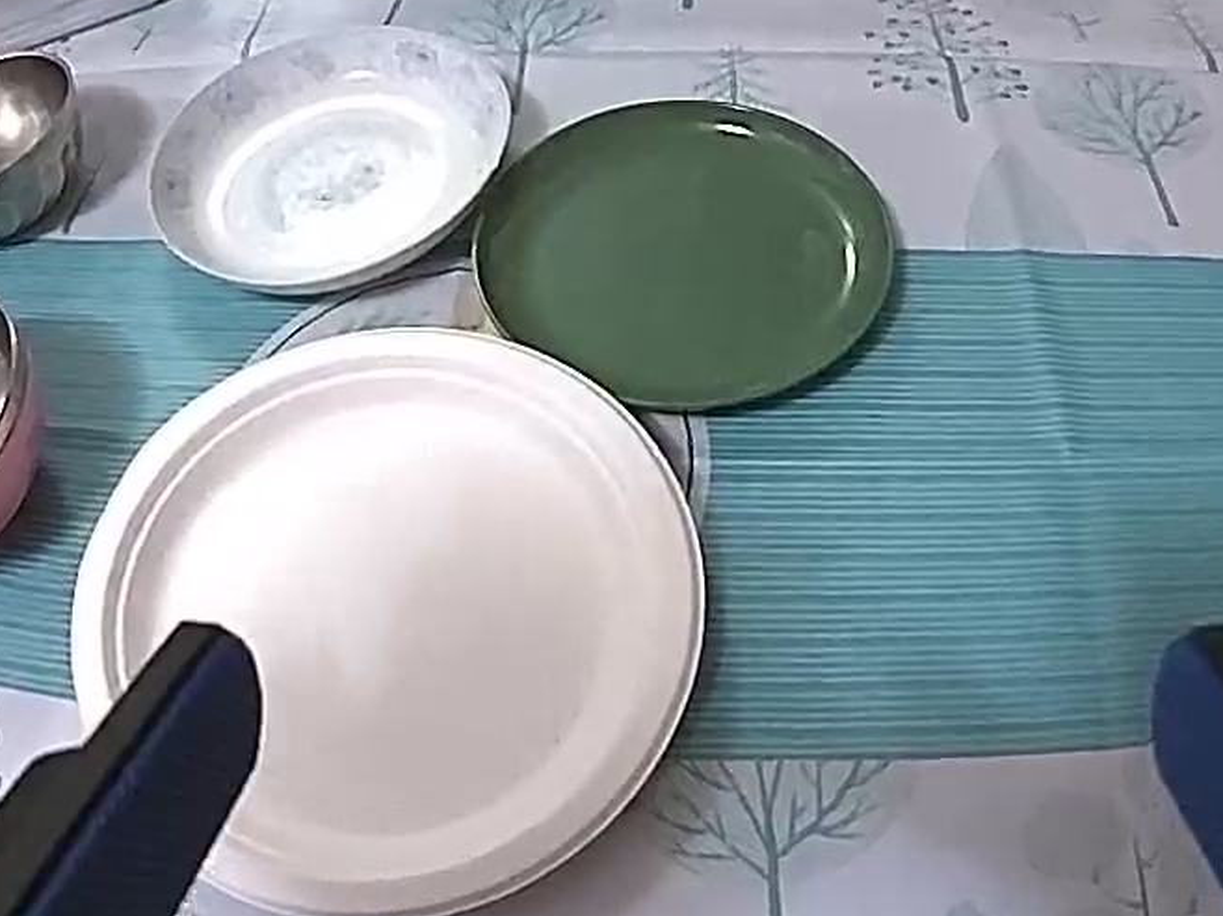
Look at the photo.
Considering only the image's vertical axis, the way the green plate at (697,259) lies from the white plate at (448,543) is up.
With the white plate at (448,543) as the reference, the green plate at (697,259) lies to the right in the picture.
